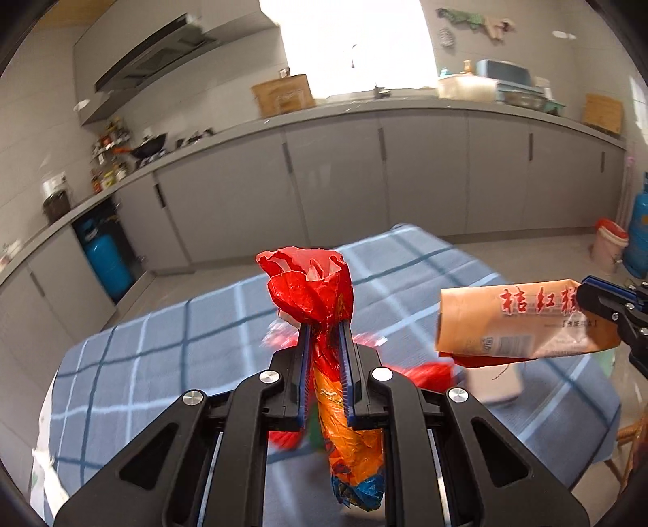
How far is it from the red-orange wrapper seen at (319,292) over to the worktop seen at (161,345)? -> The Euclidean distance from the red-orange wrapper seen at (319,292) to the worktop seen at (161,345) measures 370 mm.
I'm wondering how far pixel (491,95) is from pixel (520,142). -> The distance from pixel (520,142) to pixel (491,95) is 279 mm.
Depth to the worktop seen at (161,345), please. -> The depth of the worktop seen at (161,345) is 341 mm.
